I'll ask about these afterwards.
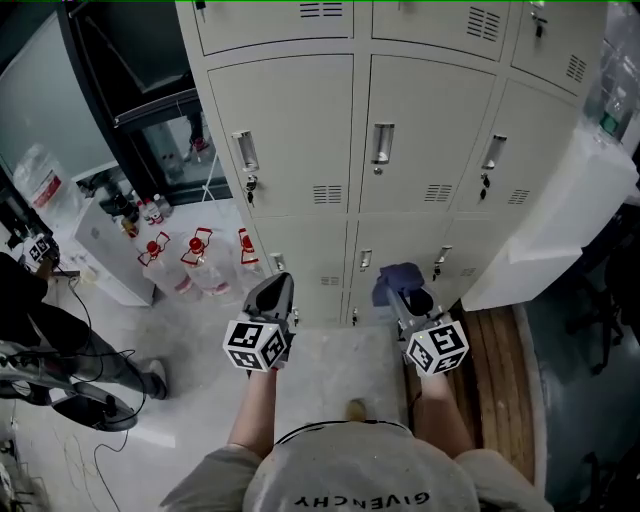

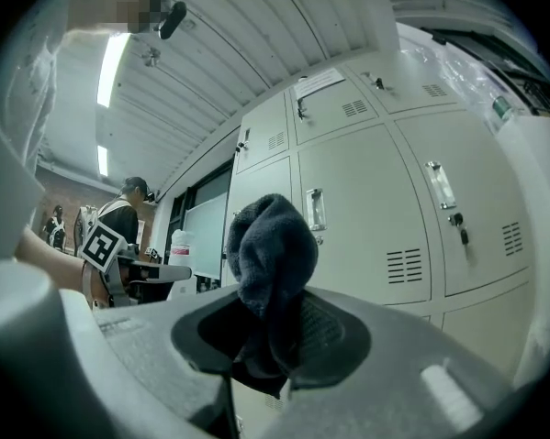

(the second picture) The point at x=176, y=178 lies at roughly two hundred seventy-three centimetres from the camera.
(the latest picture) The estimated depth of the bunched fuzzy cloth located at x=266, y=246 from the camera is eight centimetres.
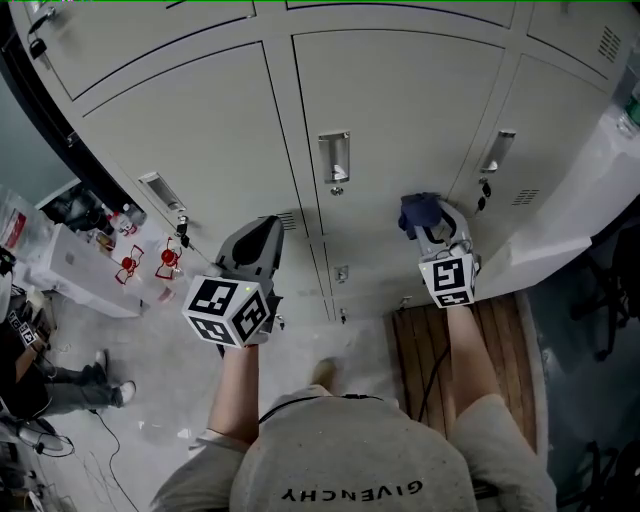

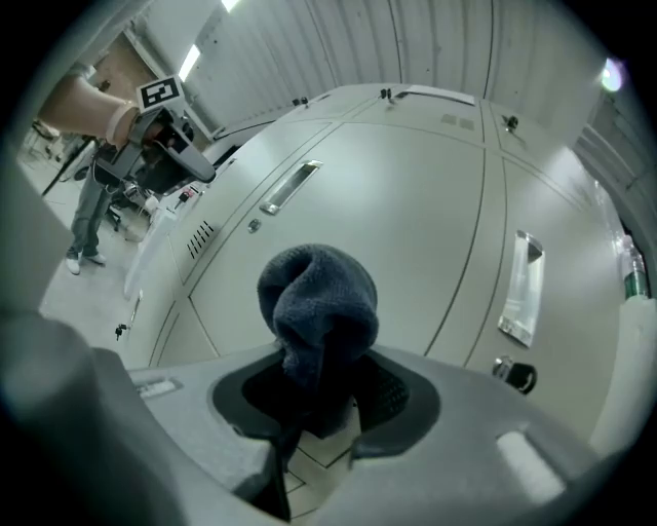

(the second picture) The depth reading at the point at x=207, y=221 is two hundred seventeen centimetres.
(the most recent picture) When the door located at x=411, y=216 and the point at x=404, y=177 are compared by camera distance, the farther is the point at x=404, y=177.
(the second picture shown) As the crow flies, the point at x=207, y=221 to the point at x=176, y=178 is one hundred sixty-two centimetres.
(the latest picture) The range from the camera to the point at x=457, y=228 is twelve centimetres.
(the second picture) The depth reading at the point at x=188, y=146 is two hundred thirteen centimetres.
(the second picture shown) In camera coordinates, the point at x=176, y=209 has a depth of three hundred twenty-seven centimetres.
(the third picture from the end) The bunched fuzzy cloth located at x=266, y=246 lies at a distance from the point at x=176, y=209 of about four hundred sixteen centimetres.
